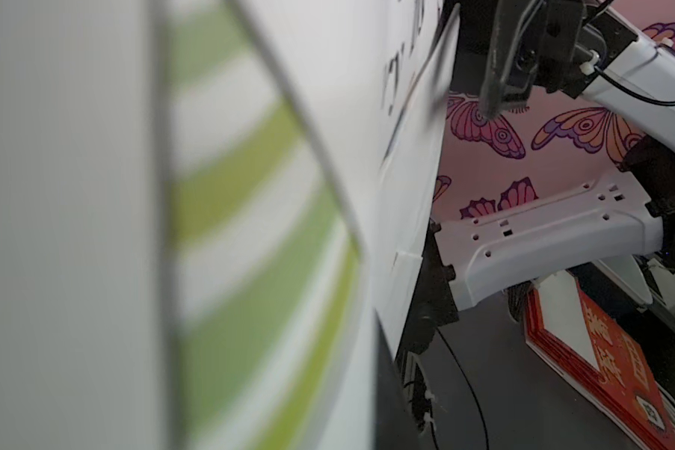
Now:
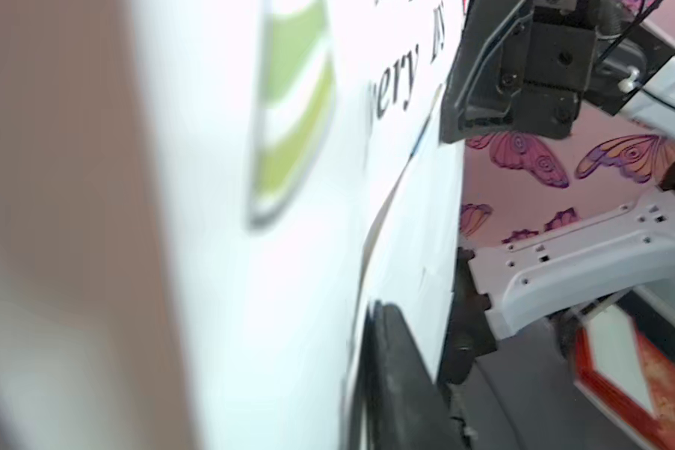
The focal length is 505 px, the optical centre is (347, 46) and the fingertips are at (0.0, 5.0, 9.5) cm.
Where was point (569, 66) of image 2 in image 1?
[556, 37]
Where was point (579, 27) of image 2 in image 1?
out of view
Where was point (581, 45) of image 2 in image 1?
[569, 16]
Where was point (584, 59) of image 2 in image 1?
[571, 30]
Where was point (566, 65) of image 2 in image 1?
[553, 37]
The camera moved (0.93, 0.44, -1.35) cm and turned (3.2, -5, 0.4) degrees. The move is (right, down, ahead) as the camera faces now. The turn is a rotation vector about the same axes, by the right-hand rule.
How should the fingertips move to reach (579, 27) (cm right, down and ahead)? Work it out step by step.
Match in image 1: out of view, so can't triangulate
Depth by eye ≈ 22.0 cm
Right of the camera = (x - centre x) · depth / focal length = (579 - 347) · 22.0 / 505 = 10.1 cm
Down from the camera = (y - centre y) · depth / focal length = (27 - 46) · 22.0 / 505 = -0.8 cm
From the fingertips = (right, down, depth) - fingertips = (10.1, -0.8, 22.0) - (0.0, 5.0, 9.5) = (10.1, -5.8, 12.5) cm
Is that point where the fingertips would close? no
